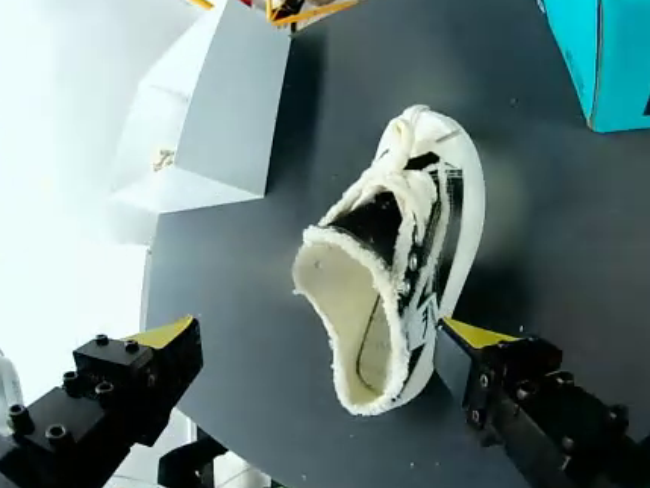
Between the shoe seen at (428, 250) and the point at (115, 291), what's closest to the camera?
The shoe seen at (428, 250).

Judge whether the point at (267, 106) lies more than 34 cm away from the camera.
Yes.

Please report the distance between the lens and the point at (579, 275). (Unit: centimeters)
18.6 cm.

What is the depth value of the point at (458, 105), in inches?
10.7 in.

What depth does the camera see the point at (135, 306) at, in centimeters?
107.7 cm.

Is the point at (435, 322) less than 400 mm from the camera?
Yes.

